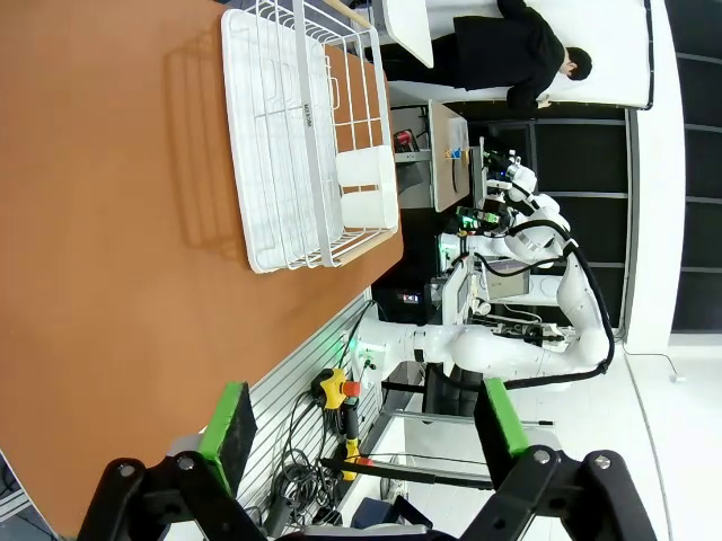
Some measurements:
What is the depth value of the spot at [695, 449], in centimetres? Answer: Looks like 212 cm.
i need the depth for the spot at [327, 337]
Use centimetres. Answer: Roughly 101 cm.
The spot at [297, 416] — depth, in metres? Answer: 0.88 m or so.
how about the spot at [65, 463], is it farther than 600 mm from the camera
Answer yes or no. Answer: No
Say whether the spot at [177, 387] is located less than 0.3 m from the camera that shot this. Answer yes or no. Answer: No
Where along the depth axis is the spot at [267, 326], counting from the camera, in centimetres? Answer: Looks like 65 cm.
